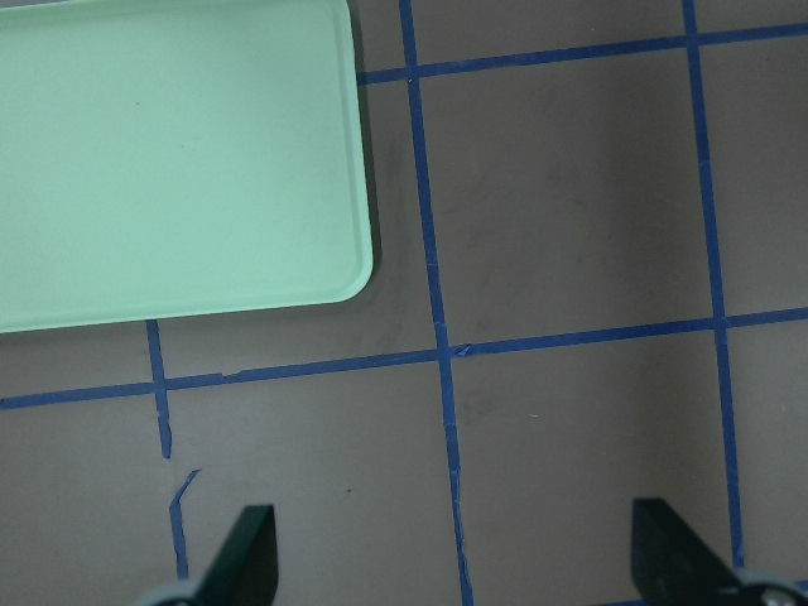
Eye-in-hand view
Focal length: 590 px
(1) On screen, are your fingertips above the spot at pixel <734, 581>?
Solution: yep
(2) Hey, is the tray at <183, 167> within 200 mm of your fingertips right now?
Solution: nope
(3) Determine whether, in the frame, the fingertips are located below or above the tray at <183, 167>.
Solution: below
